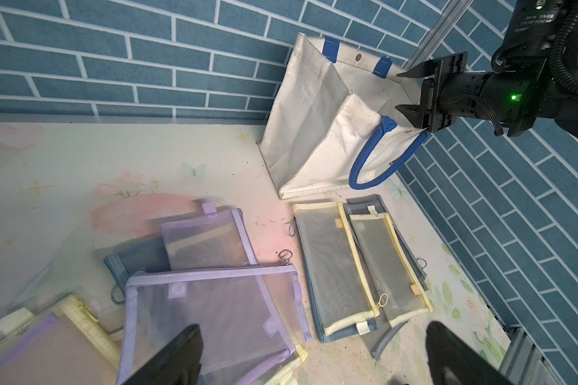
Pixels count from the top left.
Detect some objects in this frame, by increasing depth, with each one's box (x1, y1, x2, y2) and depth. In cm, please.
1. purple mesh zipper pouch: [117, 265, 311, 385]; 32.1 cm
2. purple mesh zipper pouch: [161, 203, 258, 271]; 36.9 cm

